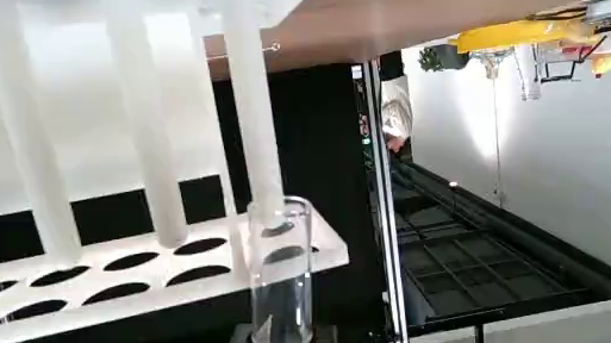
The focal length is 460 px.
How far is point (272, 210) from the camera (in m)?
0.133
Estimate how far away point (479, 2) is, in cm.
32.7
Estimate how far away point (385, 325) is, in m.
1.443
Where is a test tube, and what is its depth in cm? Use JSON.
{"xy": [279, 234], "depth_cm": 13.1}
